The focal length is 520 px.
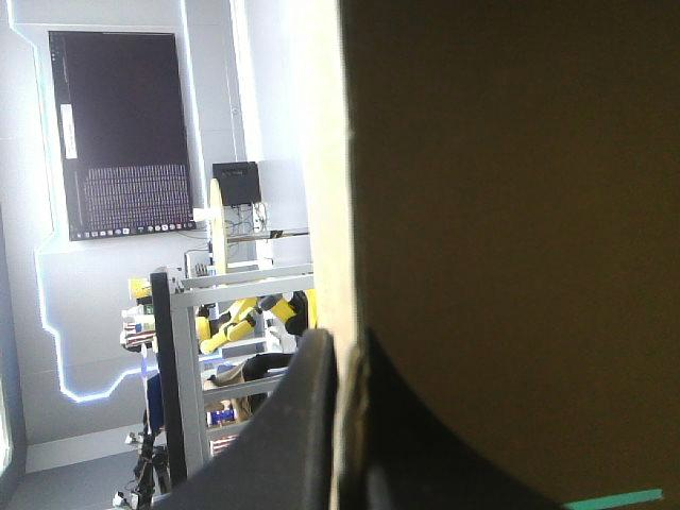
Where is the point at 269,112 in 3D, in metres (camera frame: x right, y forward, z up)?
(-0.540, 4.282, 0.953)

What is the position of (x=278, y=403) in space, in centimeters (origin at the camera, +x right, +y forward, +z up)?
(-0.9, 8.5, -2.8)

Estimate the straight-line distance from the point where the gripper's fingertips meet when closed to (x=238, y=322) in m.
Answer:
3.423

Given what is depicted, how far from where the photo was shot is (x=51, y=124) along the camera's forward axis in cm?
419.7

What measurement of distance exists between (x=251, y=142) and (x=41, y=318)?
224.8 cm

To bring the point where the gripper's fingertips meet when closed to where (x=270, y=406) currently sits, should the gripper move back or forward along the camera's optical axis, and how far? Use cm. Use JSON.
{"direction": "back", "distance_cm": 3.6}

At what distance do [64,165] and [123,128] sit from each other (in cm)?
54.8

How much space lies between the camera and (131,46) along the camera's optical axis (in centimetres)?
432.1

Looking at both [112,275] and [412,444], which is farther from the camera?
[112,275]

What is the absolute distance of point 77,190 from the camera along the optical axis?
4297mm

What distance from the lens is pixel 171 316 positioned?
161.4 centimetres

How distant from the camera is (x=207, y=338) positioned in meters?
3.427

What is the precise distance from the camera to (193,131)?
15.006ft

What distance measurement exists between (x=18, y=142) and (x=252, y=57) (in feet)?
6.439

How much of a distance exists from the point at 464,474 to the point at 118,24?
4.880 metres

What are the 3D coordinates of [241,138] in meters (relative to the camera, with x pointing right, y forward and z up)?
(-0.840, 4.703, 0.808)

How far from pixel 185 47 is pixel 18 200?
5.975 ft

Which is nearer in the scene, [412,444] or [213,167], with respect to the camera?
[412,444]

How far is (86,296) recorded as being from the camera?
14.482ft

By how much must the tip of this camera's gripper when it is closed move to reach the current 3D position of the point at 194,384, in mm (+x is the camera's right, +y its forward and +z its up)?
(-445, 1546, -459)

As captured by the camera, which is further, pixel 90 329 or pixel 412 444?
pixel 90 329

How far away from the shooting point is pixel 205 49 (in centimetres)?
453.7

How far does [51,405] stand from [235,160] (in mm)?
2562

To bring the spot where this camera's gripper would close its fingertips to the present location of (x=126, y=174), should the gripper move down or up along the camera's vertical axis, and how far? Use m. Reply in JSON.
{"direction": "up", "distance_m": 0.483}

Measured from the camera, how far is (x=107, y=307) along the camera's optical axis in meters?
4.475
